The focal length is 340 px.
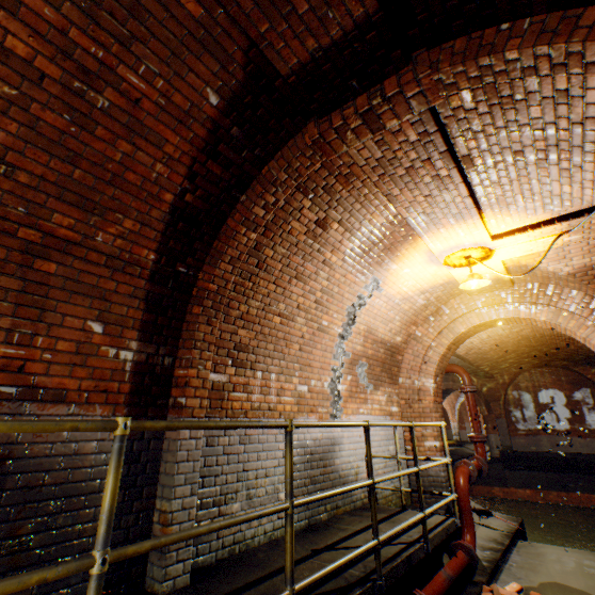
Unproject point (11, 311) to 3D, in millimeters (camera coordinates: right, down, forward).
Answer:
(-2043, 100, 2378)

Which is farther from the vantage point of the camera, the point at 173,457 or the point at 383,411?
the point at 383,411

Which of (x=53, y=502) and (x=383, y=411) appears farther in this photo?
(x=383, y=411)

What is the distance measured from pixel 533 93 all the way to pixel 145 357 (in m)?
3.94

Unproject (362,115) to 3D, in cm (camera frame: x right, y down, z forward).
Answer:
(54, -153, 282)

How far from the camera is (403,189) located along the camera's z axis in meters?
3.97

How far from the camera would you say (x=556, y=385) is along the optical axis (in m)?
18.3

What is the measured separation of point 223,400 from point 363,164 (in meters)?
2.97

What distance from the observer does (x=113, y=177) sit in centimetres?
270

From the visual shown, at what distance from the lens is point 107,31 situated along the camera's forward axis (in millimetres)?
2159

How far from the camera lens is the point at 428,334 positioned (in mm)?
7791

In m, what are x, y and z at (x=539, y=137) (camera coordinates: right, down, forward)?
(2.18, -1.46, 3.09)

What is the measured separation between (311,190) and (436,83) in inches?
63.5

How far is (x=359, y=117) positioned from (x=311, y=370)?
357 centimetres

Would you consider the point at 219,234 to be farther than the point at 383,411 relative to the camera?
No

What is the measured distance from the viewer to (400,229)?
4.97 metres

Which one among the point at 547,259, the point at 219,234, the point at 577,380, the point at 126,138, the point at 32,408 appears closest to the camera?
the point at 32,408

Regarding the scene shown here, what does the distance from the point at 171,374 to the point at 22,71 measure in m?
2.59

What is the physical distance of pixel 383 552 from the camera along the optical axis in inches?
143

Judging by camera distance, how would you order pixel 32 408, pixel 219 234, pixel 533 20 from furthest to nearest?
pixel 219 234 > pixel 32 408 > pixel 533 20

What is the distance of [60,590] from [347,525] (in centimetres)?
332

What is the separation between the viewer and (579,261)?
5701mm

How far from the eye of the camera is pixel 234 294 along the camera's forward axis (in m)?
3.96
